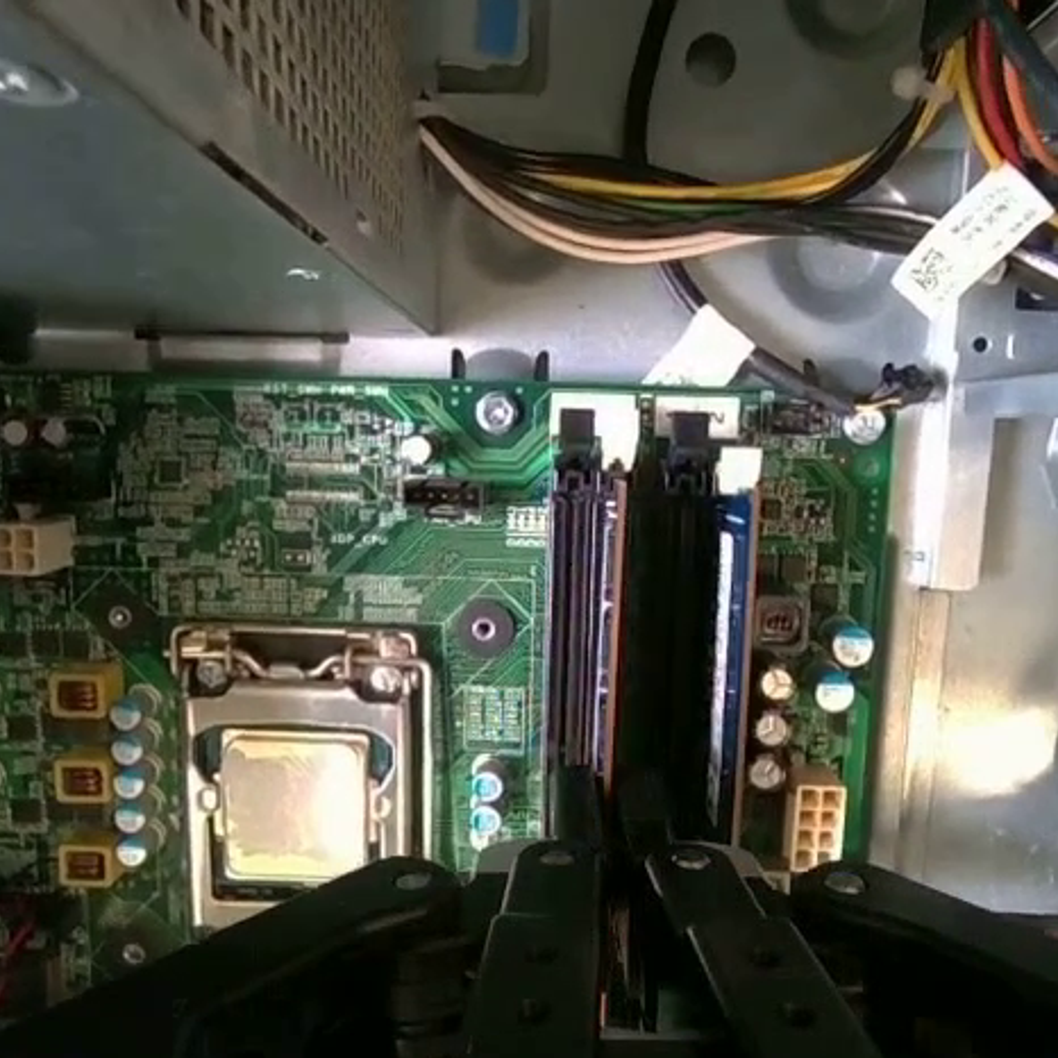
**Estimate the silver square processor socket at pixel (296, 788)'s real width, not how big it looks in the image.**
1.2 in.

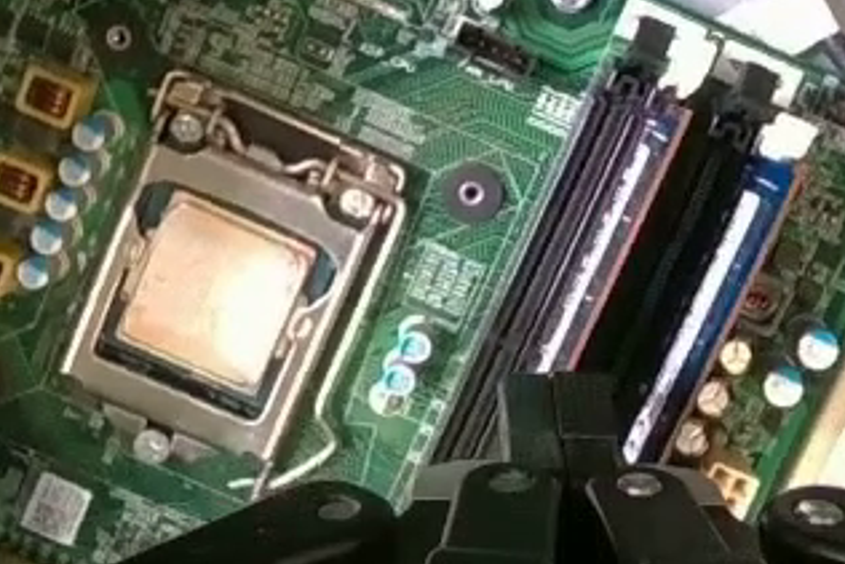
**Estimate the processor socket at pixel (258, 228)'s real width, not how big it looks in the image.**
2.0 in.

